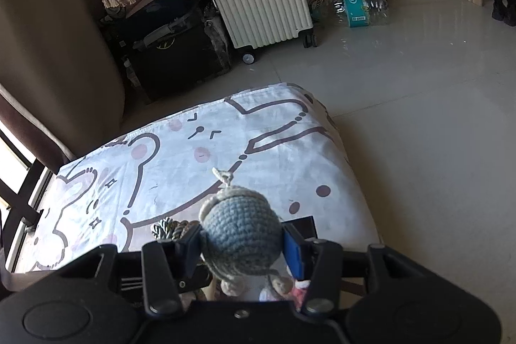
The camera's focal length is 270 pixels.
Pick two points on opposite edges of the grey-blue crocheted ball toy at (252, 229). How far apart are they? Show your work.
Actual span: about 3.9 cm
Opposite edges: (201, 234), (281, 227)
Apparent span = sqrt((281 - 201)^2 + (234 - 227)^2) = 80 px
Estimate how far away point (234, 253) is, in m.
0.118
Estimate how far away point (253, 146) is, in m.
0.436
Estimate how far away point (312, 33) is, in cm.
96.0
